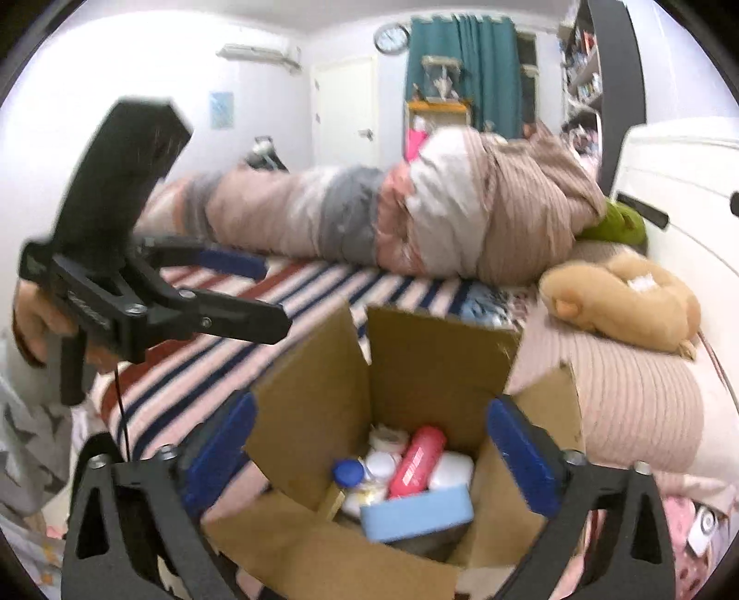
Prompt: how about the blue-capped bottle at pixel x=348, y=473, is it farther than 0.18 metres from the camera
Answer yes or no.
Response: Yes

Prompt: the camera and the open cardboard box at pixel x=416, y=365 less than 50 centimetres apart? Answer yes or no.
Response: Yes

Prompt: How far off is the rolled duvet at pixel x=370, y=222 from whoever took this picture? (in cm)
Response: 64.4 centimetres

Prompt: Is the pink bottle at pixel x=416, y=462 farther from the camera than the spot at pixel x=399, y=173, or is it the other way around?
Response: The spot at pixel x=399, y=173

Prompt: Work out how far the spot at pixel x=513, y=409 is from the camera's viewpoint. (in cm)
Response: 9.3 centimetres

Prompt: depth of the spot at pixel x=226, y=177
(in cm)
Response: 76.1 centimetres

